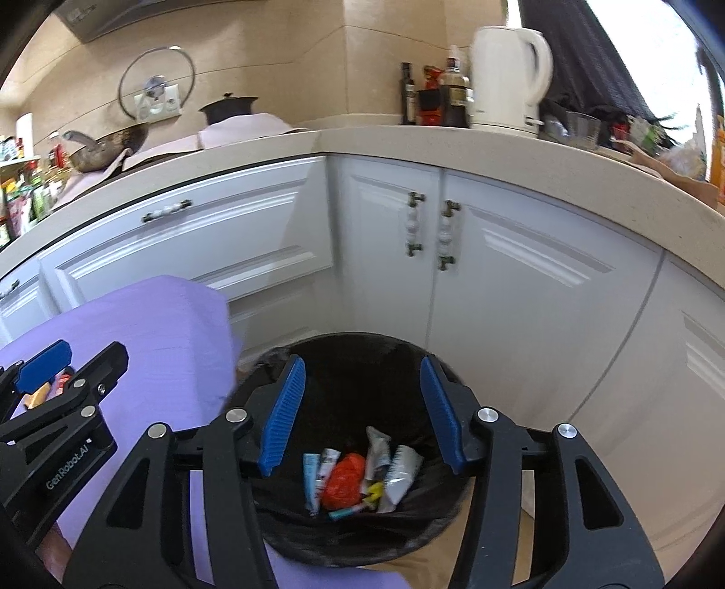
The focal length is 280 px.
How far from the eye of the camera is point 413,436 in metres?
0.345

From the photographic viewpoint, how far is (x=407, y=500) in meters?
0.242

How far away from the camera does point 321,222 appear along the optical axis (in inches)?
27.83

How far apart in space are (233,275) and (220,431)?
642 millimetres

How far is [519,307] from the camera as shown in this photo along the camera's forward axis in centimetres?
36.1

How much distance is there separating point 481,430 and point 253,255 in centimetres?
66.0

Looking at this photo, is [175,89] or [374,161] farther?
[175,89]

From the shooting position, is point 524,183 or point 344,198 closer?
point 524,183

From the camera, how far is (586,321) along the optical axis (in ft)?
0.882

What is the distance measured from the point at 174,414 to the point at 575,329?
44.0cm

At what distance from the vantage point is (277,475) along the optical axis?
0.963 feet

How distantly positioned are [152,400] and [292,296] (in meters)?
0.652

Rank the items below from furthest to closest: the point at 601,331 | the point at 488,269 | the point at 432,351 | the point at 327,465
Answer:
the point at 432,351, the point at 488,269, the point at 327,465, the point at 601,331

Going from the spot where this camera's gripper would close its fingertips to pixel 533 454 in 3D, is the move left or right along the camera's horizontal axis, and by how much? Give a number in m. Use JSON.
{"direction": "right", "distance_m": 0.048}

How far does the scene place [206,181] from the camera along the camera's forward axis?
0.498 metres

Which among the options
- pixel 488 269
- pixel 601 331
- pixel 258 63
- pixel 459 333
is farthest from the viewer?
pixel 258 63

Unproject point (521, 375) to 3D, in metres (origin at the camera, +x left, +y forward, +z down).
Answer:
(-0.254, 0.385, 0.134)

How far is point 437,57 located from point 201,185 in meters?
0.903

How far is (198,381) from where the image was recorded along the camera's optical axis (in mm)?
212

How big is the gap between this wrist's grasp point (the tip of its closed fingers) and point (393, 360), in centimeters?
22.3

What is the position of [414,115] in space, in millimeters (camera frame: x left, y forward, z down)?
(-164, 756, -568)

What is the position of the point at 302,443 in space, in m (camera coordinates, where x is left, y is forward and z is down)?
(0.084, 0.339, 0.209)

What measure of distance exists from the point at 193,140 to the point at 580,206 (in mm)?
785

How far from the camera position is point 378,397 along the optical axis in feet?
1.218

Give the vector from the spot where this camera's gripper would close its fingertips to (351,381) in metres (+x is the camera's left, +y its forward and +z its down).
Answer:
(0.018, 0.243, 0.086)

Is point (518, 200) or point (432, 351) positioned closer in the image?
point (518, 200)

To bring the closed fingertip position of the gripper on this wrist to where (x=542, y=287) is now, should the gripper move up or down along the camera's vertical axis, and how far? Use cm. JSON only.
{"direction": "up", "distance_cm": 4.4}
